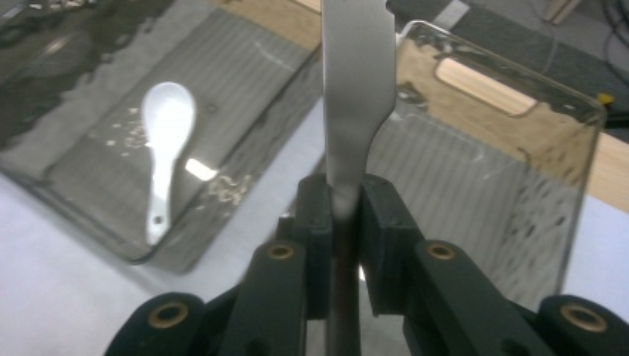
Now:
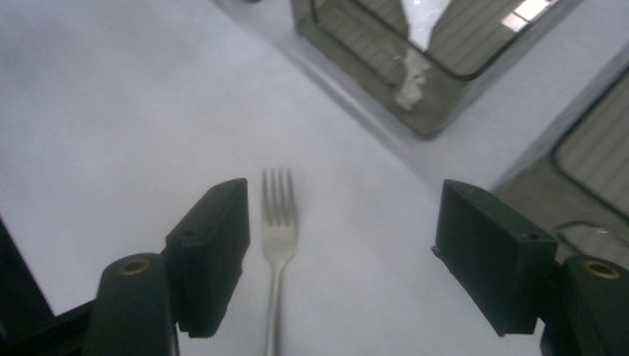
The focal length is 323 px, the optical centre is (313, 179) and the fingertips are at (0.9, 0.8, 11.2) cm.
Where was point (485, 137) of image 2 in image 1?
[240, 256]
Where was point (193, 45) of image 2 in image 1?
out of view
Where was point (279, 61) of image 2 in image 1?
[26, 219]
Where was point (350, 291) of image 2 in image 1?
out of view
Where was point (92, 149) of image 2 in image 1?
out of view
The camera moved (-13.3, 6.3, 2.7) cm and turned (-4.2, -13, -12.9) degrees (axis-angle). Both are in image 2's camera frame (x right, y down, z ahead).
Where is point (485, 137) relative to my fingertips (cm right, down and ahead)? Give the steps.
Same point in image 1: (240, 256)
Lens distortion: small
Corrected for the turn = (240, 256) rotated by (4.2, 13, 12.9) degrees = (302, 220)
Shift in x = 302 - 485 = -183 px
Pixels from centre = 302 - 313 = -11 px
Depth = (focal length * move right - pixels from centre * move ahead) / shift = (323 * (-13.3) - (-11) * 2.7) / (-183) = (-4295.9 - (-29.7)) / (-183) = -4266.2 / (-183) = 23.3 cm
Right of the camera: about 12.6 cm
Down from the camera: about -3.1 cm
From the fingertips = (right, down, depth) - fingertips = (12.6, -3.1, 23.3) - (0.9, 0.8, 11.2) = (11.7, -3.9, 12.1) cm
Between the fingers? no
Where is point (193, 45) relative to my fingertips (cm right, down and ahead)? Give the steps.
Same point in image 1: out of view, so can't triangulate
Depth: about 27.5 cm
Right of the camera = (x - centre x) * depth / focal length = (193 - 313) * 27.5 / 323 = -10.2 cm
Down from the camera = (y - centre y) * depth / focal length = (45 - 179) * 27.5 / 323 = -11.4 cm
From the fingertips = (right, down, depth) - fingertips = (-10.2, -11.4, 27.5) - (0.9, 0.8, 11.2) = (-11.1, -12.2, 16.3) cm
Between the fingers? no
